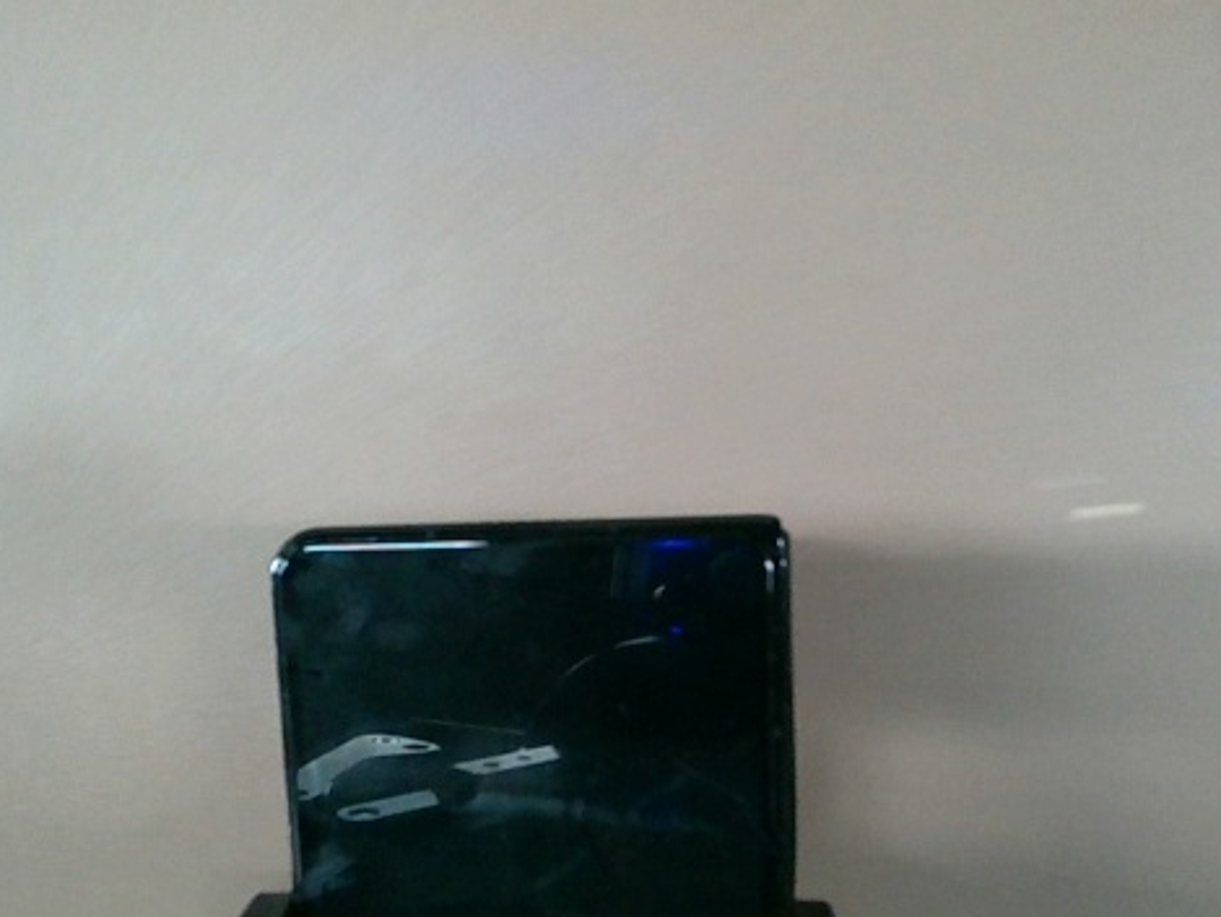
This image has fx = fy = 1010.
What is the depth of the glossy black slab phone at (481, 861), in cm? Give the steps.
Physical size ≈ 7.2 cm
Edge pixels: (297, 867), (790, 853)
Size in the image = √((790 - 297)² + (867 - 853)²) = 493 px
Distance = focal length · physical size / size in the image = 1010 · 7.2 / 493 = 14.8 cm
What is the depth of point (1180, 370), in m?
0.172
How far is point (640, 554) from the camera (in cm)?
13.7
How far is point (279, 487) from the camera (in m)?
0.180
